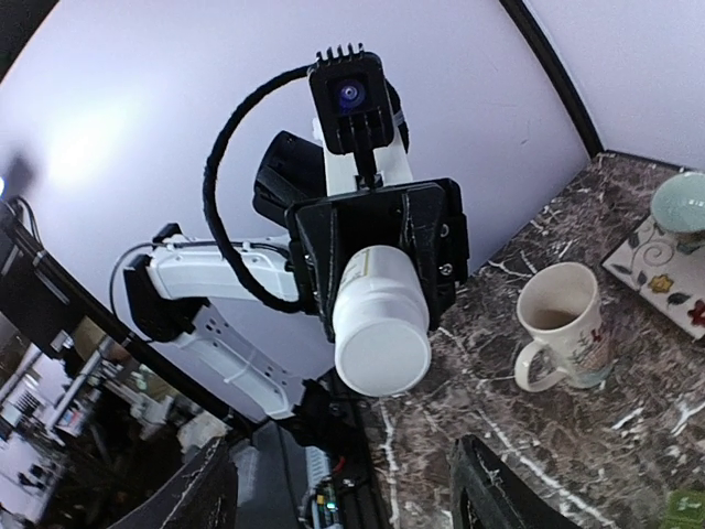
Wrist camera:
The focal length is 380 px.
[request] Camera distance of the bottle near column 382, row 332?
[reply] 10.4 cm
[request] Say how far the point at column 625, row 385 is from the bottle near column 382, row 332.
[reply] 41.0 cm
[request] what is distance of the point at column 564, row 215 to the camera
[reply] 61.0 cm
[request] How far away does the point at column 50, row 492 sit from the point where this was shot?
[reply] 201.0 cm
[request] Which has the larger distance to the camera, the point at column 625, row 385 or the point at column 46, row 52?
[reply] the point at column 46, row 52
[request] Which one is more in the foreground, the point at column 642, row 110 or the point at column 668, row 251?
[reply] the point at column 668, row 251
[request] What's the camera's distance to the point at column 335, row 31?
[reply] 55.5 cm
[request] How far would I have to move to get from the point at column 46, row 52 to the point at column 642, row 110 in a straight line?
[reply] 107.2 cm
